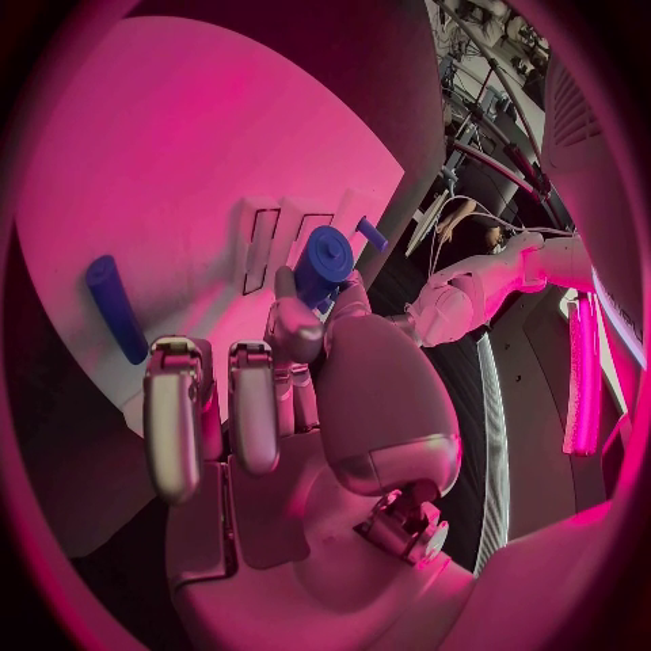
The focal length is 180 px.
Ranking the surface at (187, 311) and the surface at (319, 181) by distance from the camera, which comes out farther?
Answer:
The surface at (319, 181).
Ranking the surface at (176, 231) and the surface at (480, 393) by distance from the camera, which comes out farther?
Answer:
The surface at (480, 393).
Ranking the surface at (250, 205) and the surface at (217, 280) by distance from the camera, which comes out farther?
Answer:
The surface at (217, 280).
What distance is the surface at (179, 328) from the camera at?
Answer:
10.3 centimeters.
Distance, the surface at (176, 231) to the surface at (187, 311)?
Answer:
4.8 centimeters.
